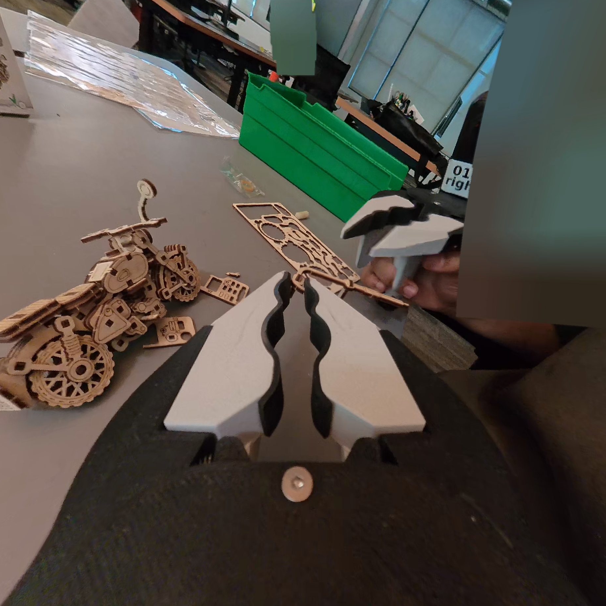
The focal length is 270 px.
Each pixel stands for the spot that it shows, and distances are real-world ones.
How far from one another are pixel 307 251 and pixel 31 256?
0.808ft

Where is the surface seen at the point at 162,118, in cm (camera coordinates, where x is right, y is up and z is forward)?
(-21.3, 28.0, 40.2)

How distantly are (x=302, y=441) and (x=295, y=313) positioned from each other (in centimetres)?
11.4

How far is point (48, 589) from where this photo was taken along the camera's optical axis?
41 millimetres

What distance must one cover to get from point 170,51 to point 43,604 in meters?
4.77

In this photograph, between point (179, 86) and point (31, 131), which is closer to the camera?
point (31, 131)

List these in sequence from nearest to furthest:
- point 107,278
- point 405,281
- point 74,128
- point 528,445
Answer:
point 107,278
point 528,445
point 405,281
point 74,128

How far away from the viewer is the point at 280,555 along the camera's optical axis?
0.04 metres

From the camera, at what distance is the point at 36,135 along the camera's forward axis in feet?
0.82

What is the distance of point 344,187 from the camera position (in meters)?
0.43

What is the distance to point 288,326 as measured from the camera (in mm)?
237

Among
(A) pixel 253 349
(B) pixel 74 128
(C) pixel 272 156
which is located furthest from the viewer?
(C) pixel 272 156

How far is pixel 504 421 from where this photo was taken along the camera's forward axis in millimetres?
206

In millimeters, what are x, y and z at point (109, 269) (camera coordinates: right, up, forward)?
(-102, 17, 140)

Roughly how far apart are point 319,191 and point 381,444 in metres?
0.46

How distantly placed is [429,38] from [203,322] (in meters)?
7.11

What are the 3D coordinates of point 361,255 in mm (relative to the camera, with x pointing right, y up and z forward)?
(52, 42, 234)

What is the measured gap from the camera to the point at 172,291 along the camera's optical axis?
179 millimetres

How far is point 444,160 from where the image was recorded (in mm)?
1380

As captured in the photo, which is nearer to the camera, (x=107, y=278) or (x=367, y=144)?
(x=107, y=278)

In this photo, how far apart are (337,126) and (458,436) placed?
65.0 centimetres

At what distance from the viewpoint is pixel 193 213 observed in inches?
11.14

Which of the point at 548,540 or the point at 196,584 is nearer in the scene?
the point at 196,584
